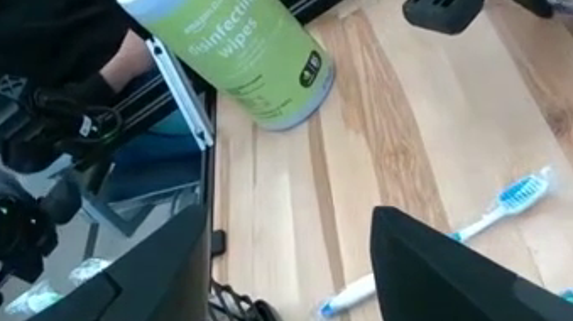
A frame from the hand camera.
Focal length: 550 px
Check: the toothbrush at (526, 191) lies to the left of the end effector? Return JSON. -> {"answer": false}
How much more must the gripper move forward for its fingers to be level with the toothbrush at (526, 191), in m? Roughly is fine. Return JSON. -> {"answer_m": 0.22}
